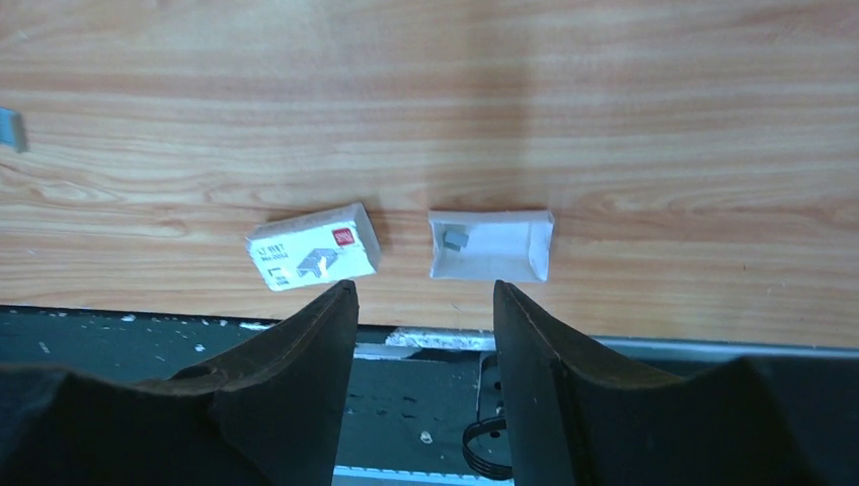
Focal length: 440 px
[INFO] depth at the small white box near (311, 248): 196mm.
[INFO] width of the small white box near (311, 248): 33mm.
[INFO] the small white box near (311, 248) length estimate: 58mm.
